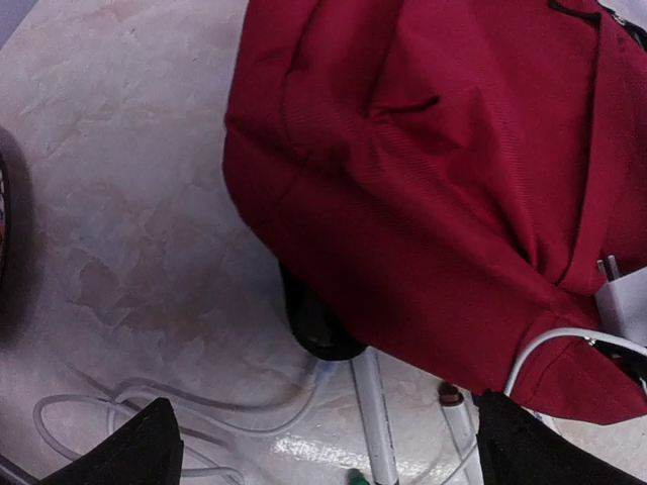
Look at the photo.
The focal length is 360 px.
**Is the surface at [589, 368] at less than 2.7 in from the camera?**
no

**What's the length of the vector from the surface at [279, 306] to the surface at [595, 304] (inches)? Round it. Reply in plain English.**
Straight-line distance, the surface at [279, 306] to the surface at [595, 304]: 7 in.

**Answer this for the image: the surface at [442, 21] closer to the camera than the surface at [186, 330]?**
yes

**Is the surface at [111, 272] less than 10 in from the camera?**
yes

